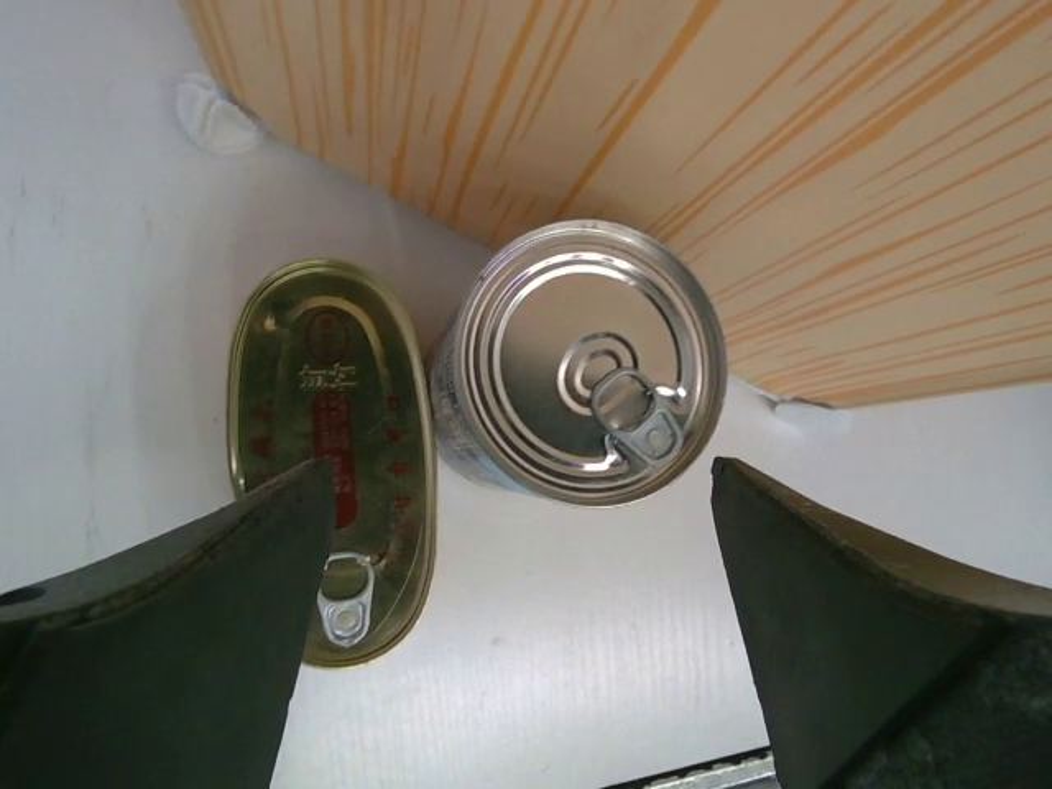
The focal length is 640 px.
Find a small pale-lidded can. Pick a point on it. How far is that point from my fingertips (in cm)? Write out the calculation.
Where the fingertips would meet: at (521, 475), depth ≈ 14.9 cm
Small pale-lidded can: at (579, 365), depth ≈ 18.8 cm
Forward = object depth - fingertip depth = 18.8 - 14.9 = 3.9 cm
Right of the fingertips ≈ 1.7 cm
Down from the fingertips ≈ -2.7 cm
Straight-line distance = sqrt(forward^2 + right^2 + down^2) = sqrt(3.9^2 + 1.7^2 + (-2.7)^2) = 5.0 cm
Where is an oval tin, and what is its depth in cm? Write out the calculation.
Position in the image: (326, 370)
Edge pixels: (305, 262), (361, 661)
Apparent size = sqrt((361 - 305)^2 + (661 - 262)^2) = 403 px
Physical size ≈ 14.5 cm
Depth = focal length * physical size / apparent size = 640 * 14.5 / 403 = 23.0 cm
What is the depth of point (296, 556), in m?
0.12
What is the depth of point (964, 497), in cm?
35.5
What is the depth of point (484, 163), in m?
0.22
